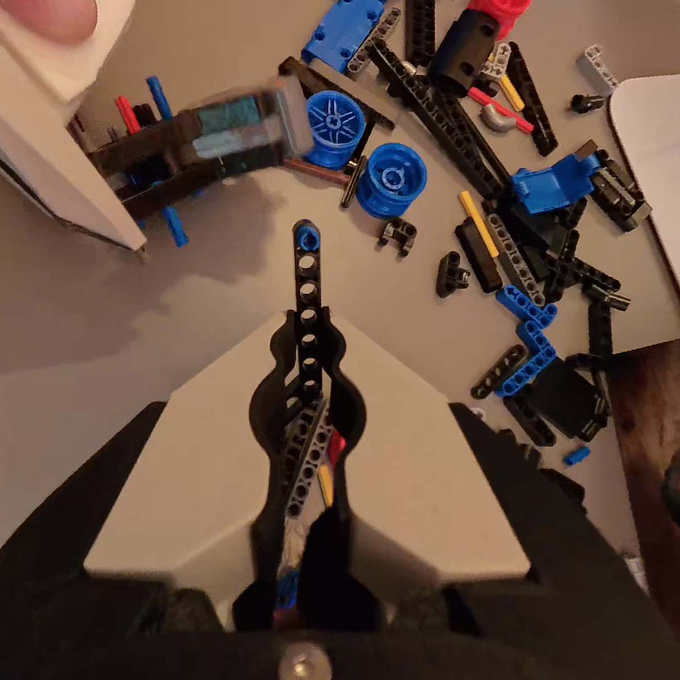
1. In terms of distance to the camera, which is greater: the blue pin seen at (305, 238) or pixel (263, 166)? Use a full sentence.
Ranking the blue pin seen at (305, 238) and pixel (263, 166) by depth, the farther comes out as pixel (263, 166).
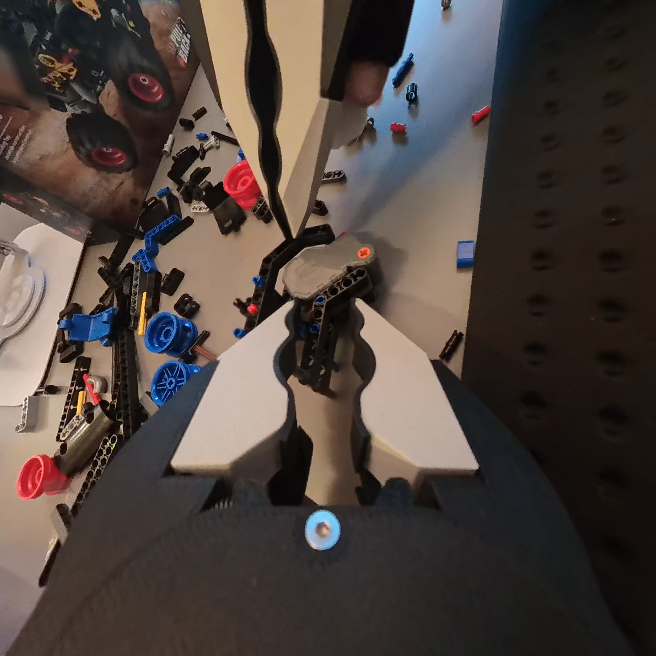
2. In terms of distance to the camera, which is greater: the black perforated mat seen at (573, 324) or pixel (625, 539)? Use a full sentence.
Ranking the black perforated mat seen at (573, 324) and pixel (625, 539) by depth, the farther comes out as the black perforated mat seen at (573, 324).
